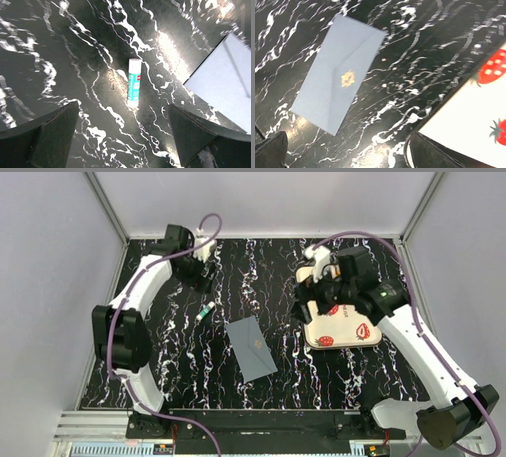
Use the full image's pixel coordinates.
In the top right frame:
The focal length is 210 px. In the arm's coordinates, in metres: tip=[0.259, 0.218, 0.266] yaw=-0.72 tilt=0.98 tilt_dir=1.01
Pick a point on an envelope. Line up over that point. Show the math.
Envelope: pixel (338, 82)
Spot straight below the gripper: (381, 130)
Gap right in the picture ≈ -0.082 m
Gap up in the picture ≈ 0.095 m
Picture right, in the arm's axes = (cos(yaw), sin(yaw)) = (cos(-0.72), sin(-0.72)) = (0.752, -0.659)
Picture up, in the arm's axes = (-sin(yaw), cos(yaw)) = (0.659, 0.752)
Move = gap right × picture right + gap up × picture up = -0.082 × (0.752, -0.659) + 0.095 × (0.659, 0.752) = (0.001, 0.125) m
Goal = tip + move = (0.259, 0.218) + (0.001, 0.125) = (0.260, 0.343) m
Distance to move = √(0.001² + 0.125²) = 0.125 m
Lined up before moving (within 0.02 m)? 0.125 ≥ 0.02, so no
